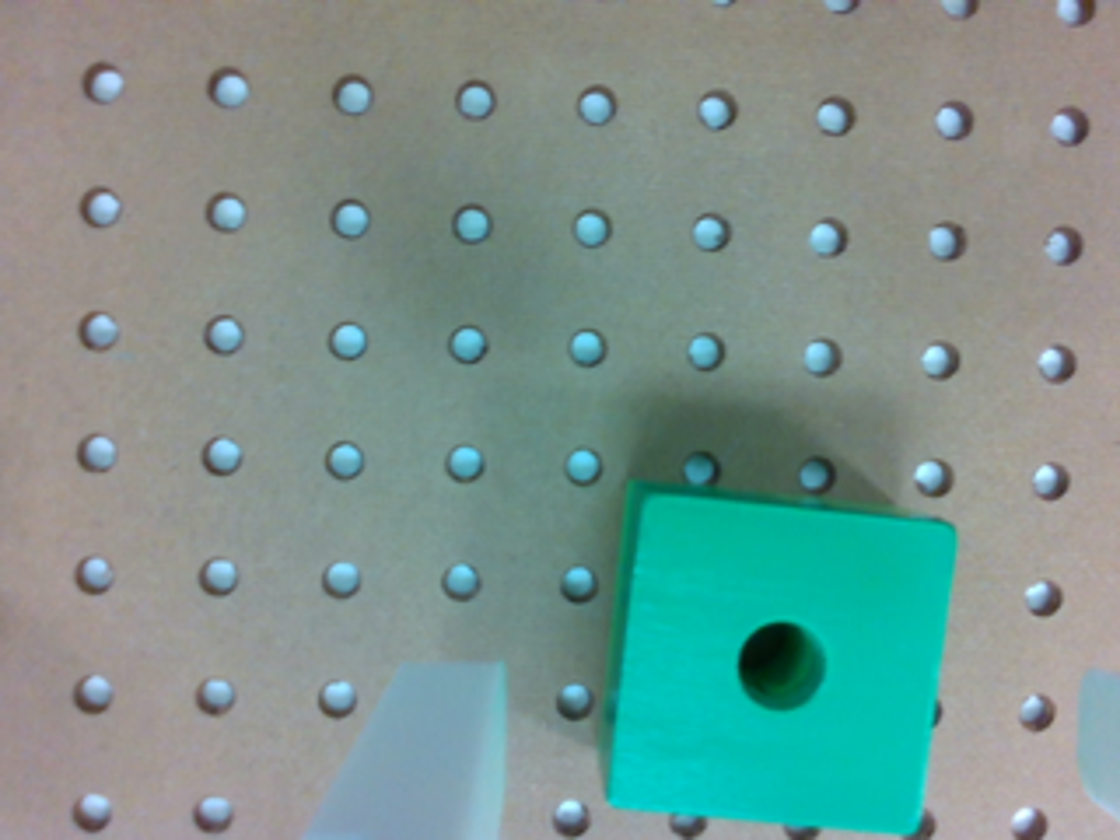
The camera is 22.8 cm above the table.
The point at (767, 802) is 3.0 cm above the table.
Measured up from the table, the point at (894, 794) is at 3.0 cm.
